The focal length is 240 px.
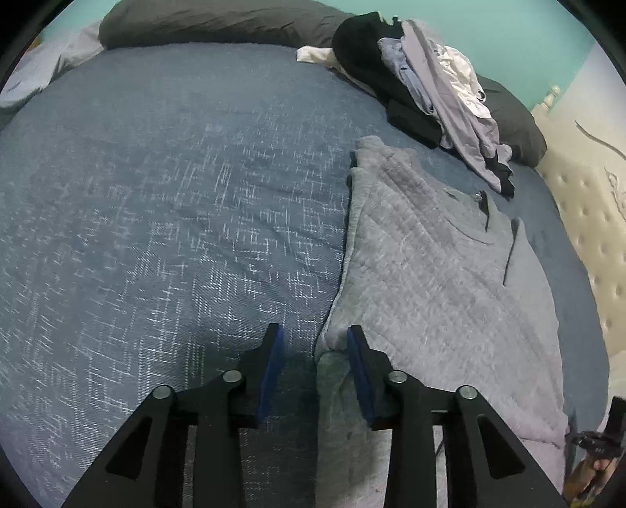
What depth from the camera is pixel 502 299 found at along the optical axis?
0.711ft

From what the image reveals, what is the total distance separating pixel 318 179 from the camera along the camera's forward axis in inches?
8.15

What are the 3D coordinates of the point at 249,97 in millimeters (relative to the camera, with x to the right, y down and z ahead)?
(-87, -219, 247)

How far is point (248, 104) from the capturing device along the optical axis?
0.779 ft

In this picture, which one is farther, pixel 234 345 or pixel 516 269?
pixel 516 269

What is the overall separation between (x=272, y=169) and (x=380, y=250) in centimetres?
11.5

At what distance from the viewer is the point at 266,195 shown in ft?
0.585

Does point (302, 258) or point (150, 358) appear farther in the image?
point (302, 258)

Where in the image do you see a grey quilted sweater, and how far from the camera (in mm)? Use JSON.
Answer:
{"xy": [430, 274], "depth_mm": 184}

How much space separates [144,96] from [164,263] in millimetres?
260

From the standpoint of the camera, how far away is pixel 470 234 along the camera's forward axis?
244 millimetres

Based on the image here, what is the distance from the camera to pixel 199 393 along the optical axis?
73mm

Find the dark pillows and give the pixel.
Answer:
(214,24)

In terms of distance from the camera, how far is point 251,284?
141 millimetres

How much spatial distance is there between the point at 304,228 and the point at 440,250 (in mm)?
127

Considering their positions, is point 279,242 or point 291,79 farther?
point 291,79

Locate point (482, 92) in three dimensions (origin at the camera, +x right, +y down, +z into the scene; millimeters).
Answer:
(437, -459, 389)

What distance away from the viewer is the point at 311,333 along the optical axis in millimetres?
140

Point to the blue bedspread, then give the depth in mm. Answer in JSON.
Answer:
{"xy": [156, 214], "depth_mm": 138}

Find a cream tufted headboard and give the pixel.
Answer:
[586, 218]

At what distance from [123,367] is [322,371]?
4.46 inches
